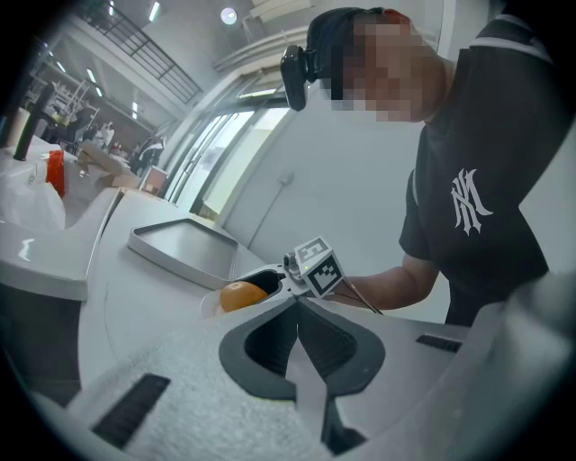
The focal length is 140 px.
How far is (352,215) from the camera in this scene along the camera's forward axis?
27.72 inches

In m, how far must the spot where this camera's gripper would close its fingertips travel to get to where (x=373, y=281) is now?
0.25

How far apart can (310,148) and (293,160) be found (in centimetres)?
15.6

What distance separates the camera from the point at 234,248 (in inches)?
22.70

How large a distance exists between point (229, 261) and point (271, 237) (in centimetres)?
40.6

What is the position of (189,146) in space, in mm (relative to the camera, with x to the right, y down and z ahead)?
(-1948, -1625, 2004)

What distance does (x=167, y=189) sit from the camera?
1.92 m

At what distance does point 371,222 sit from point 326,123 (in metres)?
0.84

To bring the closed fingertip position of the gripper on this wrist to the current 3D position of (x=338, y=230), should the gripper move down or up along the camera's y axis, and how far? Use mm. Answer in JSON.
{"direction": "up", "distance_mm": 51}

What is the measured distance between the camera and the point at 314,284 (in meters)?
0.21

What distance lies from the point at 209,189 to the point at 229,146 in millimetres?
648

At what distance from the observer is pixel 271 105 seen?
1.58m

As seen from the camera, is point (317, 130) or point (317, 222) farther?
point (317, 130)

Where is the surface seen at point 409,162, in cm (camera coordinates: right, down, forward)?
(75.0, -43.2, 64.4)

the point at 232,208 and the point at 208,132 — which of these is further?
the point at 208,132

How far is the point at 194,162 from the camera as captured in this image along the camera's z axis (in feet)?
5.96

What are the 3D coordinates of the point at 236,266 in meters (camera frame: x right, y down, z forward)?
(-0.186, 0.125, 0.438)

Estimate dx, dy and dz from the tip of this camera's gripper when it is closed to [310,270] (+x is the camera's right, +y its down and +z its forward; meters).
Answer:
(0.021, 0.007, 0.089)

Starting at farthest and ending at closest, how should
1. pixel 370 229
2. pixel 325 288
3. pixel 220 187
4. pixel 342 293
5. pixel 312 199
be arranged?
pixel 220 187 > pixel 312 199 > pixel 370 229 > pixel 342 293 > pixel 325 288

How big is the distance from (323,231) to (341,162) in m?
0.47

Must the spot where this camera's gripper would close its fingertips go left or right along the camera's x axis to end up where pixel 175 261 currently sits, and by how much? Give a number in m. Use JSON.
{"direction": "left", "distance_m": 0.240}

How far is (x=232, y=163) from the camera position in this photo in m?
1.53

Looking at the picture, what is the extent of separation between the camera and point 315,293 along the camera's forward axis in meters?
0.21

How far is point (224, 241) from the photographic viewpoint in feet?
1.88

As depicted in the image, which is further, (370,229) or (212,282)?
(370,229)

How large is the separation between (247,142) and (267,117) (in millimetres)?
503

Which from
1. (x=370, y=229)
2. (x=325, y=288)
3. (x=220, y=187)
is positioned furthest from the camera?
(x=220, y=187)
